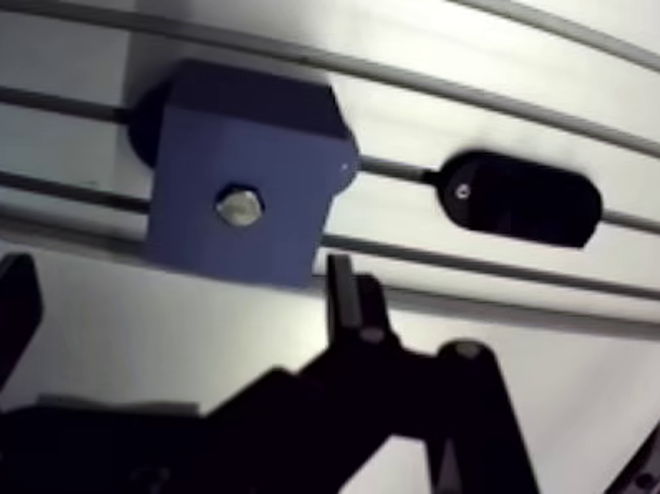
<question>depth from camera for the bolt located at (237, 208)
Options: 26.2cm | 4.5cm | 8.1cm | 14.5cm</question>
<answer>26.2cm</answer>
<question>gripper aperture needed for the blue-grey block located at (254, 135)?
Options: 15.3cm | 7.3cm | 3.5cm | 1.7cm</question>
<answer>7.3cm</answer>
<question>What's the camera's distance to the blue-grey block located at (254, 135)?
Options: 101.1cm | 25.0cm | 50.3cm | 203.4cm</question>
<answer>25.0cm</answer>
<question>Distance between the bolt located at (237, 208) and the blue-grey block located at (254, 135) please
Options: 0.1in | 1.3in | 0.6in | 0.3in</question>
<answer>1.3in</answer>
